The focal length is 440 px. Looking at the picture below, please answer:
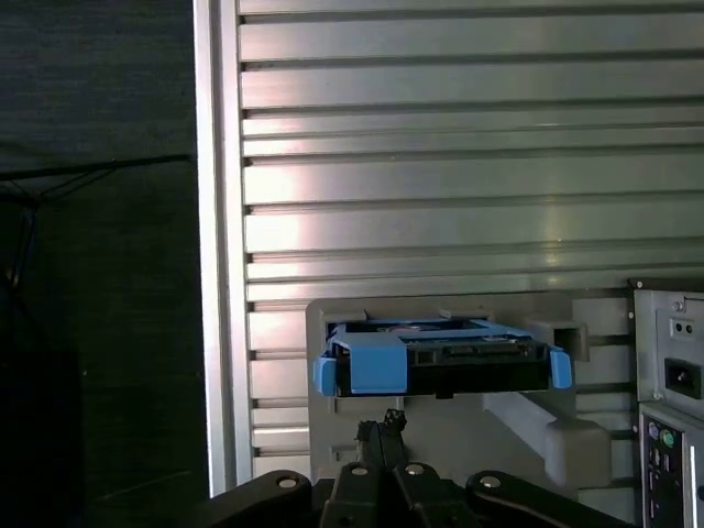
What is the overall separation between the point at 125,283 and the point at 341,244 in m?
0.988

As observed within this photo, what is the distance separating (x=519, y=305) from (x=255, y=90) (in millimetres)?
279

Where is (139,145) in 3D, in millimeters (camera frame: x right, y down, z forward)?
(-570, -329, 1156)

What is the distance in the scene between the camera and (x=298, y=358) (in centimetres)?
35.6

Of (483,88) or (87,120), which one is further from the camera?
(87,120)

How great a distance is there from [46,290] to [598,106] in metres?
1.306

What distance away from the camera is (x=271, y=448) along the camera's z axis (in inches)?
13.99

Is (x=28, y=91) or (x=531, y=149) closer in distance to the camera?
(x=531, y=149)

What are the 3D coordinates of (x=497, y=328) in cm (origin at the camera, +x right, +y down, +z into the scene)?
(8.7, 3.6, 26.0)

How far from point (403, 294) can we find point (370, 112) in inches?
5.99

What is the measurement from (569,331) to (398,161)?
0.188 meters

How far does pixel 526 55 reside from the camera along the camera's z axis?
0.361 metres

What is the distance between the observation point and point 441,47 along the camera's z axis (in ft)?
1.177

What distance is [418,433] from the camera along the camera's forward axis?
34.9 cm

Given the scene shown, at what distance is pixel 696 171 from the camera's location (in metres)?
0.363

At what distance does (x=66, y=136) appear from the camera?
1160 millimetres

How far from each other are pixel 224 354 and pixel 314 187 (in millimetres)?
156

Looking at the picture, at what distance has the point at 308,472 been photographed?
1.151 ft

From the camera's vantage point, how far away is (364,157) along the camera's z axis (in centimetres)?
35.8

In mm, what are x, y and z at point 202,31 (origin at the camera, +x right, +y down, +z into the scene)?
(-123, -196, 357)
